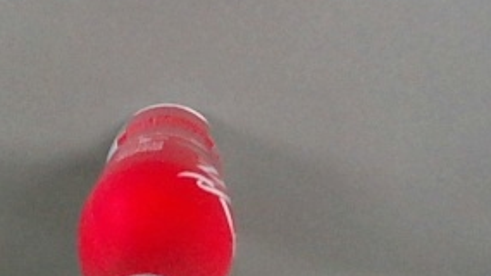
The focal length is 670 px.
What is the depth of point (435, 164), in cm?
31.5
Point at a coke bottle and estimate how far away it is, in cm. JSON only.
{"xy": [154, 247], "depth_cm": 16.1}
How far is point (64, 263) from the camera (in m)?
0.321
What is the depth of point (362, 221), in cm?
32.0
